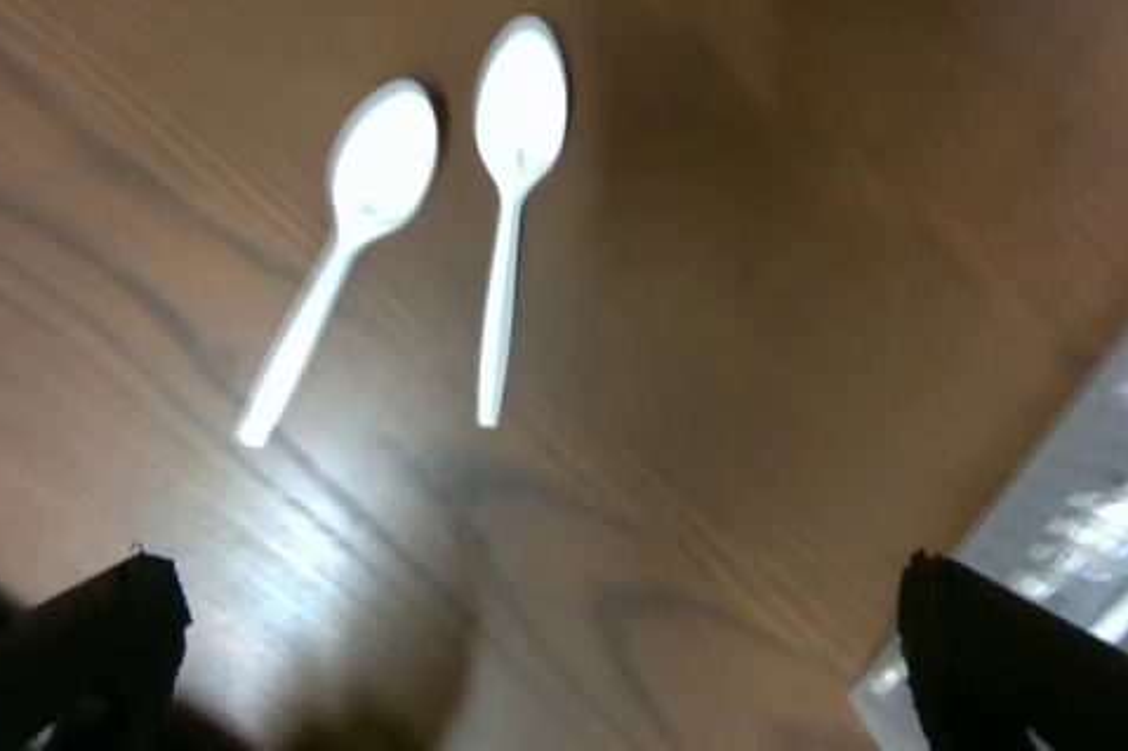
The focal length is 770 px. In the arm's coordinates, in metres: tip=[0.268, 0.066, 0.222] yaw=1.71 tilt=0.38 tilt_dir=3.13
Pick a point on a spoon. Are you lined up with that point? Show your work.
Spoon: pixel (382, 158)
Going straight down, the gripper lands at: (499, 361)
Offset right in the image ~ -0.049 m
Offset up in the image ~ 0.086 m
Image right, in the arm's axes = (cos(yaw), sin(yaw)) = (cos(1.71), sin(1.71)) = (-0.139, 0.990)
Image up, in the arm's axes = (-sin(yaw), cos(yaw)) = (-0.990, -0.139)
Move = offset right * image right + offset up * image up = -0.049 * (-0.139, 0.990) + 0.086 * (-0.990, -0.139) = (-0.078, -0.060) m
Goal = tip + move = (0.268, 0.066) + (-0.078, -0.060) = (0.190, 0.006) m
Length of the move = sqrt((-0.078)**2 + (-0.060)**2) = 0.098 m
Lined up (within 0.02 m)? 0.098 >= 0.02, so no
